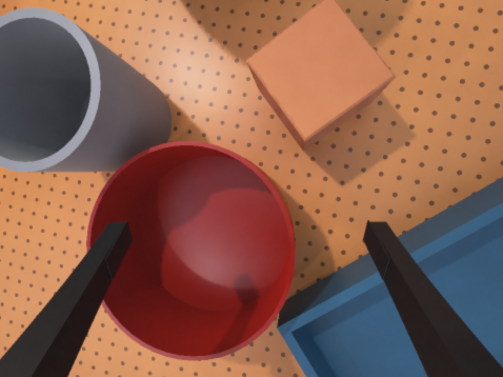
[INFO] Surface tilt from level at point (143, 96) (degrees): 88
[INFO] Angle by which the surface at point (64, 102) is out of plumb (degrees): 3
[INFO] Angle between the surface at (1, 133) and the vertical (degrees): 1
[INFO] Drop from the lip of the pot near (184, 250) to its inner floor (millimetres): 49
